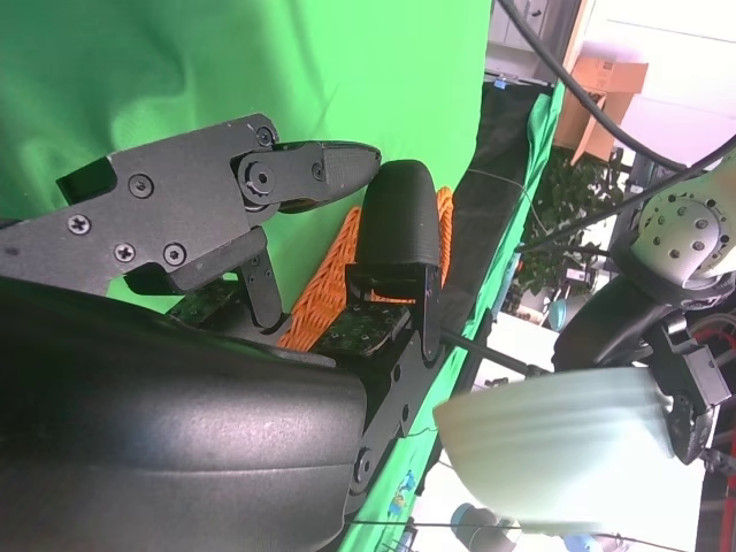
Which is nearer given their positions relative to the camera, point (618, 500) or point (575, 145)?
point (618, 500)

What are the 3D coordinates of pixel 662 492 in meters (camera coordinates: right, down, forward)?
(0.192, 0.145, 0.294)

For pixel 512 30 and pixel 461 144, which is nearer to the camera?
pixel 461 144

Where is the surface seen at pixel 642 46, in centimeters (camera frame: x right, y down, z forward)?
(120.0, -102.2, 197.5)

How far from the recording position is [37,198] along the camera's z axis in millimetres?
161

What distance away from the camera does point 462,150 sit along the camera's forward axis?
0.77 metres

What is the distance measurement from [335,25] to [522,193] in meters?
0.91

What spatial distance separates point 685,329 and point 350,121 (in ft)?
0.94

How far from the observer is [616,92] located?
200.6 cm

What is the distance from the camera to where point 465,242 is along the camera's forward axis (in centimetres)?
107.0

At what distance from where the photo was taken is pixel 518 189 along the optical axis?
1.11m

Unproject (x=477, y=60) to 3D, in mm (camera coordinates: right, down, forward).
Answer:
(155, -320, 661)

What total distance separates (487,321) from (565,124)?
1.36 m

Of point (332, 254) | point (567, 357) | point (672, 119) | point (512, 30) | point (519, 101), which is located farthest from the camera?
point (672, 119)

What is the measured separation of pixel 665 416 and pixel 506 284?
151.7 cm

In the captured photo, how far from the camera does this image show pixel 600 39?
201.9cm

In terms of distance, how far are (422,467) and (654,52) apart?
2057 mm

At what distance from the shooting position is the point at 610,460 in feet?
0.92

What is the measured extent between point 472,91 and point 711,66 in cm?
192.6

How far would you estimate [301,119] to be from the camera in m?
0.30

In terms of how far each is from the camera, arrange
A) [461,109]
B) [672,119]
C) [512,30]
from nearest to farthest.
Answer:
[461,109], [512,30], [672,119]

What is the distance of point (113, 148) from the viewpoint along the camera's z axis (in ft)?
0.60

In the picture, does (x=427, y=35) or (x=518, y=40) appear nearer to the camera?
(x=427, y=35)
